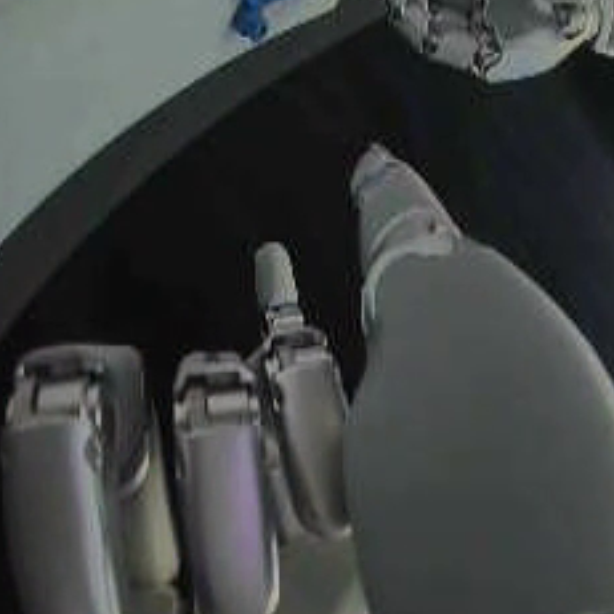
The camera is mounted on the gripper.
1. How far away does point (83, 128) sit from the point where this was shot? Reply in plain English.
I'd estimate 7 inches.
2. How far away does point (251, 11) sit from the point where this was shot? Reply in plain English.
I'd estimate 8 inches.
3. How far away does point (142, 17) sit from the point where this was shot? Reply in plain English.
I'd estimate 6 inches.
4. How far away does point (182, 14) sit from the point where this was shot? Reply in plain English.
I'd estimate 7 inches.
